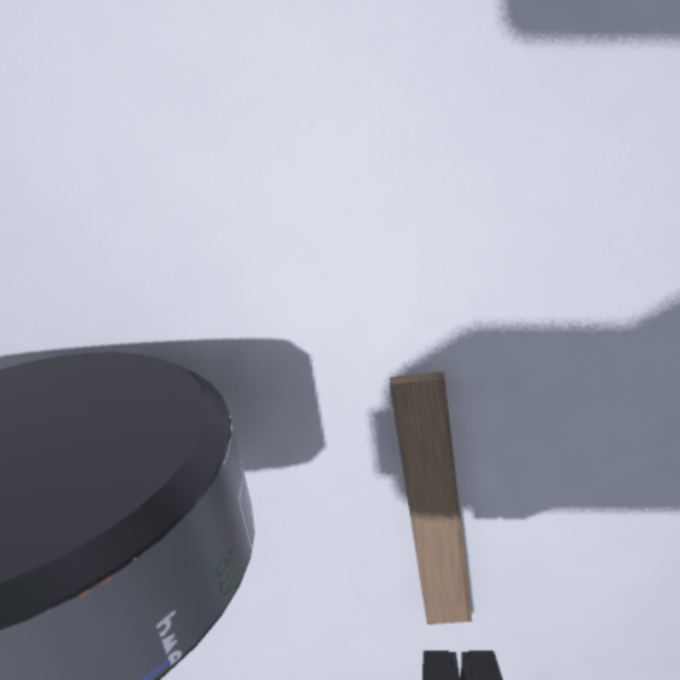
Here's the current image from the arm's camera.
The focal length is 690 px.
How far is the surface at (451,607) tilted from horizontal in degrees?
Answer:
0 degrees
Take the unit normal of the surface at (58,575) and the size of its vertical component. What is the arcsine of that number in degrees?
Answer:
36 degrees
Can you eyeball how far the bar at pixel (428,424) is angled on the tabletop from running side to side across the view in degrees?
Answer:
80 degrees
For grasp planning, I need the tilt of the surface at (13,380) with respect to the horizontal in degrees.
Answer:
90 degrees
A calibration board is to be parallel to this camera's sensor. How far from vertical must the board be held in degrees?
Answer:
62 degrees
